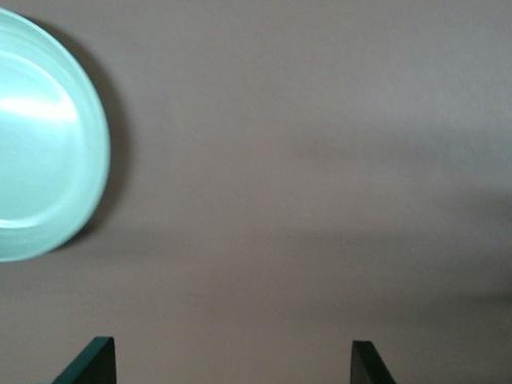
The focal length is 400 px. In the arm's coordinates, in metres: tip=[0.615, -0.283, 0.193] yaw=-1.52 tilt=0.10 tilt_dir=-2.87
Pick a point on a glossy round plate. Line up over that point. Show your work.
Glossy round plate: pixel (18, 147)
Spot straight below the gripper: (242, 240)
Error right in the image ≈ -0.184 m
Error up in the image ≈ 0.086 m
Image right, in the arm's axes = (cos(yaw), sin(yaw)) = (cos(-1.52), sin(-1.52)) = (0.051, -0.999)
Image up, in the arm's axes = (-sin(yaw), cos(yaw)) = (0.999, 0.051)
Move = error right × image right + error up × image up = -0.184 × (0.051, -0.999) + 0.086 × (0.999, 0.051) = (0.077, 0.188) m
Goal = tip + move = (0.615, -0.283) + (0.077, 0.188) = (0.692, -0.095) m
Length of the move = √(0.077² + 0.188²) = 0.203 m
Lined up to begin with (within 0.02 m)? 0.203 ≥ 0.02, so no
